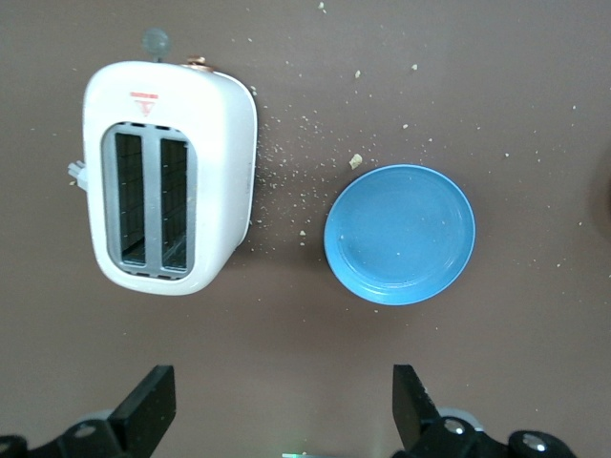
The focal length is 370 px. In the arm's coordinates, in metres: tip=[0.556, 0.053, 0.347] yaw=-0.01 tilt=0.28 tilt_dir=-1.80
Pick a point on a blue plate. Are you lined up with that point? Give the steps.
Blue plate: at (399, 229)
Where the gripper would land: (315, 186)
Error right in the image ≈ 0.114 m
Error up in the image ≈ -0.060 m
Image right, in the arm's axes = (cos(yaw), sin(yaw)) = (cos(-0.01), sin(-0.01)) = (1.000, -0.010)
Image up, in the arm's axes = (-sin(yaw), cos(yaw)) = (0.010, 1.000)
Move = error right * image right + error up * image up = 0.114 * (1.000, -0.010) + (-0.060) * (0.010, 1.000) = (0.113, -0.061) m
New position = tip + move = (0.556, 0.053) + (0.113, -0.061) = (0.669, -0.008) m
Distance to move = sqrt(0.113^2 + (-0.061)^2) = 0.128 m
Lined up (within 0.02 m)? 0.128 >= 0.02, so no
